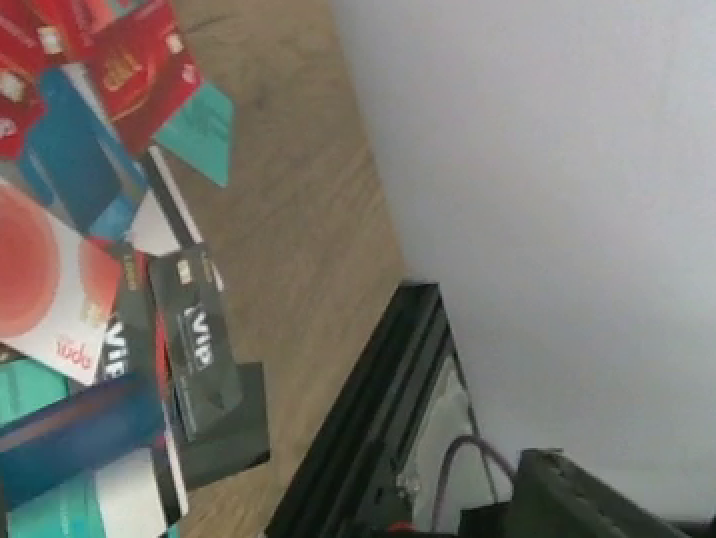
- Once the photo is flipped left to right, which side of the frame holds the red card seen at 145,73, right or left?
A) right
B) left
- A
- If the picture were mirrored top-to-bottom, would the red card seen at 145,73 then sit nearer the bottom edge than the black card seen at 185,281?
A) yes
B) no
- A
